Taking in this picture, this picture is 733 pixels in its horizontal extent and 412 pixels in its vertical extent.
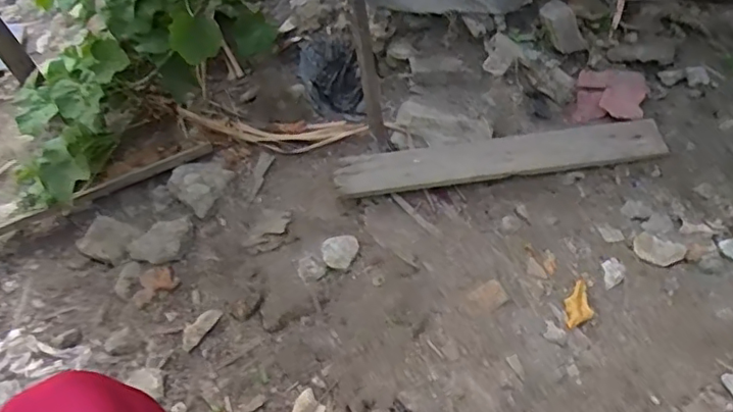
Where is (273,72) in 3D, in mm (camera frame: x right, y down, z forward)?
(-211, -302, 1355)

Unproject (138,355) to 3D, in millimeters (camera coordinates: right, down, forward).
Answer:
(-379, 248, 1006)

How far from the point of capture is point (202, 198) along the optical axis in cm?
114.9

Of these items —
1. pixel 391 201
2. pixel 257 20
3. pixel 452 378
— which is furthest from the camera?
pixel 257 20

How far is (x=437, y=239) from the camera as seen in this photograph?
1.006 metres

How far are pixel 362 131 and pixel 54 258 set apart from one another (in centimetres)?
65.6

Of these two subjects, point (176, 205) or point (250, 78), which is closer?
point (176, 205)

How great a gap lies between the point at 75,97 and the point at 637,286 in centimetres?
98.1

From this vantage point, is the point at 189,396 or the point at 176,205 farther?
the point at 176,205

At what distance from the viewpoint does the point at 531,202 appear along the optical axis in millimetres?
1053

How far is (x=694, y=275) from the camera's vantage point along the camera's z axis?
3.047 ft

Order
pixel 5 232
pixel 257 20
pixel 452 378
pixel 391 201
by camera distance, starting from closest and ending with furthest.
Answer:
1. pixel 452 378
2. pixel 391 201
3. pixel 5 232
4. pixel 257 20

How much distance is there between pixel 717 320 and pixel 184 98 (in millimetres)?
1121

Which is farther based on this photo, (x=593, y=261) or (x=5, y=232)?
(x=5, y=232)

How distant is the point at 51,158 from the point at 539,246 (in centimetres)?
88.3

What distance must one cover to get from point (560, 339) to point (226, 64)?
36.26 inches

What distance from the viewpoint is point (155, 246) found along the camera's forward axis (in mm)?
1119

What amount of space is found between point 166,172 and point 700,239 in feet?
3.199

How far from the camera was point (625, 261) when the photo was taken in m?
0.951

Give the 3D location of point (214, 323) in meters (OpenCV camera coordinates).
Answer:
(-0.252, 0.196, 1.006)

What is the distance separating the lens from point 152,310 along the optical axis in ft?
3.465

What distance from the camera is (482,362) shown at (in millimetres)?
898

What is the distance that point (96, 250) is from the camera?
1166 millimetres
